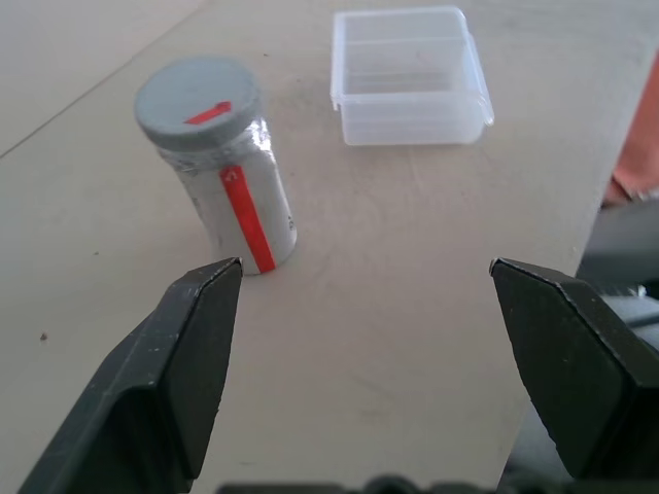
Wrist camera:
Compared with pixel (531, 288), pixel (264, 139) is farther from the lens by 9.5 cm.
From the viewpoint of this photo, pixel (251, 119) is 16.7 cm away.
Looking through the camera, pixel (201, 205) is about 19.2 cm away.
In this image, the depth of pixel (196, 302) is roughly 7.5 cm.
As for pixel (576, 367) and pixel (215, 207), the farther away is pixel (215, 207).
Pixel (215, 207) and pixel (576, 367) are 16.0 cm apart.
